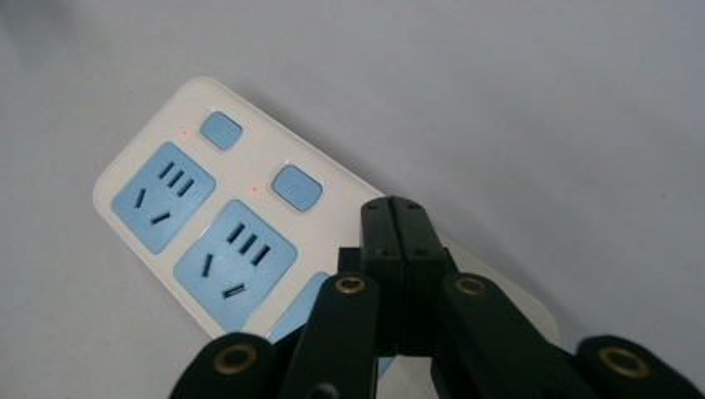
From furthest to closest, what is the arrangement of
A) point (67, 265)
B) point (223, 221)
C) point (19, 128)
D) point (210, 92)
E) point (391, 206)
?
point (19, 128) > point (67, 265) > point (210, 92) > point (223, 221) > point (391, 206)

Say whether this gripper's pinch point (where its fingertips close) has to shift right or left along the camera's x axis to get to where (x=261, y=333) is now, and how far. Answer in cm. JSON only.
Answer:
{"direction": "left", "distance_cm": 3.6}

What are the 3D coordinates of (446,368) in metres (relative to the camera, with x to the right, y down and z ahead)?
(0.017, 0.031, 0.066)

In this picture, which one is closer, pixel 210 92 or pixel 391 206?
pixel 391 206

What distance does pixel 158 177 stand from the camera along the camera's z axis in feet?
0.455

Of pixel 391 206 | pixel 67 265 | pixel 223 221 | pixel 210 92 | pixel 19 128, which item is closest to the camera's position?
pixel 391 206

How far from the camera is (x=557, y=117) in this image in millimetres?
141

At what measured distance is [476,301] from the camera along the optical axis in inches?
2.51

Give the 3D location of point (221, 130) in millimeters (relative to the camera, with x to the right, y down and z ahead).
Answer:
(-50, -27, 140)

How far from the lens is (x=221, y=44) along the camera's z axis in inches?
7.67

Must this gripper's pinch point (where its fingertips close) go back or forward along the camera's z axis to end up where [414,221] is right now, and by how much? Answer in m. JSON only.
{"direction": "back", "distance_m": 0.024}

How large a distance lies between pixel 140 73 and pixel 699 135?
25.7 centimetres

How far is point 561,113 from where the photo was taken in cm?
14.1

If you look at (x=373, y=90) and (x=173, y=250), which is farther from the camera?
(x=373, y=90)

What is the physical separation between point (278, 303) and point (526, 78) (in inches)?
5.15

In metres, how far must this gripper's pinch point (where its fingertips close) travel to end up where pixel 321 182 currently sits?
0.025

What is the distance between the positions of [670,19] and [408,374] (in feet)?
0.557

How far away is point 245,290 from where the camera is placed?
0.116m

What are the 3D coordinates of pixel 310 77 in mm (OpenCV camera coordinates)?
(-20, -59, 174)

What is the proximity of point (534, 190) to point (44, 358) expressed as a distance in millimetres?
217

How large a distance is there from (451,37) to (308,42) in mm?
70

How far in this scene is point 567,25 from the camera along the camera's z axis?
0.499 feet

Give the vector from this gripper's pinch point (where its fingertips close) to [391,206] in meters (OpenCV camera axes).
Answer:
(0.002, -0.004, -0.010)

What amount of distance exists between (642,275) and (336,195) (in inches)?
4.10

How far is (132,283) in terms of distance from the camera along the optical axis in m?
0.160

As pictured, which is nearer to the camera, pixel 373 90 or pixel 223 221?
pixel 223 221

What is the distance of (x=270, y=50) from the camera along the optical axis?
0.185m
